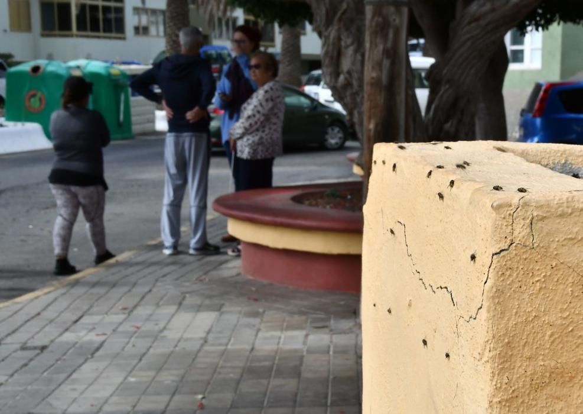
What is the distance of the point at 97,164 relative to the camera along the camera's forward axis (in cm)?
834

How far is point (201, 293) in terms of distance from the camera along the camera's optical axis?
7.24 m

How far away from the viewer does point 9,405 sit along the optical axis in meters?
4.86

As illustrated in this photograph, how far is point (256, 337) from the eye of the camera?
602 cm

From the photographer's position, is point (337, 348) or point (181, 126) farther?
point (181, 126)

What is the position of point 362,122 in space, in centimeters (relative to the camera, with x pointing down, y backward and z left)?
(-65, -787, -54)

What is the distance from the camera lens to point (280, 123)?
875 centimetres

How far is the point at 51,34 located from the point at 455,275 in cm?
4960

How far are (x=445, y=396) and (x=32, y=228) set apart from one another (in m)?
9.25

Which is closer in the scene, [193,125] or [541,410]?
[541,410]

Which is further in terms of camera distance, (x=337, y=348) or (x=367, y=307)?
(x=337, y=348)

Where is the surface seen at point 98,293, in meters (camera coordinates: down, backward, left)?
(0.61, -7.31, 1.36)

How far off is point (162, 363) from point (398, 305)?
275 cm

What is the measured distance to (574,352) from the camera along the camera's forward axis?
1924mm

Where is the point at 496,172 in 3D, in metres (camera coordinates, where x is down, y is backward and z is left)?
(-0.08, -2.38, -0.47)

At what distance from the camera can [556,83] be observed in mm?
16172

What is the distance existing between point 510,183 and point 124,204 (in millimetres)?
11078

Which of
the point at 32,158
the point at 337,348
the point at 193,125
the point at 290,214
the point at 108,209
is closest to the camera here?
the point at 337,348

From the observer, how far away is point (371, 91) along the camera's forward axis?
20.0 ft

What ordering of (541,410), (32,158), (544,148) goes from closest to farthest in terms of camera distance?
1. (541,410)
2. (544,148)
3. (32,158)

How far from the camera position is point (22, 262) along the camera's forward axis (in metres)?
9.08

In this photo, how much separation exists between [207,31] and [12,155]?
38719mm

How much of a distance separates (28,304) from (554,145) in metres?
4.73
